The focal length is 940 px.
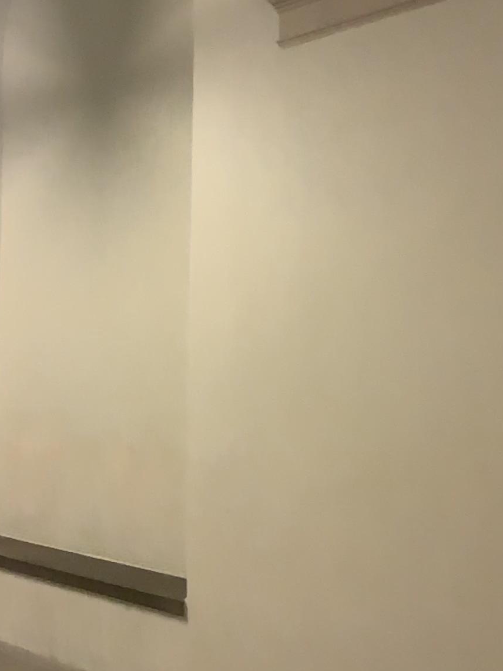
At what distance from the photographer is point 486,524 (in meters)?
2.85

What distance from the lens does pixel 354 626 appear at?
3.16 meters

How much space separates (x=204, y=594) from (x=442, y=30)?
2245mm

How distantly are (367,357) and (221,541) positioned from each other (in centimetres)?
97

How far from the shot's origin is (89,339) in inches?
180

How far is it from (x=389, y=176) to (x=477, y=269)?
461 mm

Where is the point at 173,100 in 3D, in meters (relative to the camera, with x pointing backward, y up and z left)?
(-4.30, 1.09, 0.37)

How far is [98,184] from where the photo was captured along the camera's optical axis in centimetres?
455

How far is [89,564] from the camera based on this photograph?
4164 millimetres

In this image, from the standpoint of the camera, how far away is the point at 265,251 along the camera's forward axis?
346cm

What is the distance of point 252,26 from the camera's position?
3560 millimetres

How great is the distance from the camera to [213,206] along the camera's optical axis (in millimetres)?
3652

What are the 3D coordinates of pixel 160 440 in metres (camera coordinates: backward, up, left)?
(-4.24, -0.47, 0.41)

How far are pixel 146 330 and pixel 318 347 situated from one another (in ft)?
4.15

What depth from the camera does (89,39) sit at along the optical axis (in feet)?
15.2

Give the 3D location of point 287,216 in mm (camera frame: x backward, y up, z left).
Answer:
(-3400, 437, -133)
